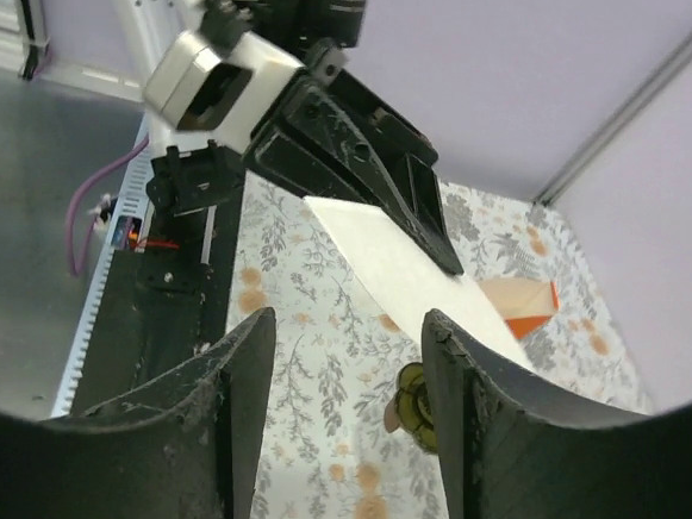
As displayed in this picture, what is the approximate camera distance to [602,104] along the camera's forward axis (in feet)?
2.917

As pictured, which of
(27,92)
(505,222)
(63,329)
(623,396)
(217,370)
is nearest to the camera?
(217,370)

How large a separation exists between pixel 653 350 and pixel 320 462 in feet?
2.045

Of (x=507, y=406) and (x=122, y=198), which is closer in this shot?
(x=507, y=406)

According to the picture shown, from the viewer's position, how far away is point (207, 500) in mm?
79

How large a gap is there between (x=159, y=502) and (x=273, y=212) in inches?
26.60

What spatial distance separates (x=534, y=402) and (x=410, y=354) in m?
0.593

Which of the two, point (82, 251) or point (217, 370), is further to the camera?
point (82, 251)

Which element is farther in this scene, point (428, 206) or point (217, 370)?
point (428, 206)

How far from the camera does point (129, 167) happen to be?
26.59 inches

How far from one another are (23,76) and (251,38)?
2.155 ft

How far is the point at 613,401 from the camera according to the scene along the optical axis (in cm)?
73.8

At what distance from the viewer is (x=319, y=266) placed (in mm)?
693

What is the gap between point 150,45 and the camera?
47.8 centimetres

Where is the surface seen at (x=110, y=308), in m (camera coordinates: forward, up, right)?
(0.539, -0.057, -0.272)

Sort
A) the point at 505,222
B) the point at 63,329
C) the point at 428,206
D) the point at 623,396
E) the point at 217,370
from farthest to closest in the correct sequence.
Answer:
1. the point at 505,222
2. the point at 623,396
3. the point at 63,329
4. the point at 428,206
5. the point at 217,370

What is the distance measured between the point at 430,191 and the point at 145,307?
1.346 feet

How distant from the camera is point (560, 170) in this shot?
3.351ft

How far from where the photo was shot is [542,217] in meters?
0.988

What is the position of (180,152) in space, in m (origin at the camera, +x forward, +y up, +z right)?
(0.514, 0.117, -0.181)

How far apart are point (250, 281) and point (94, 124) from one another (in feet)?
1.126

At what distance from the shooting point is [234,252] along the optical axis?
2.148 feet

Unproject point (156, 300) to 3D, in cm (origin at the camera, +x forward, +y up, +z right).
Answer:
(56.4, -5.0, -22.8)
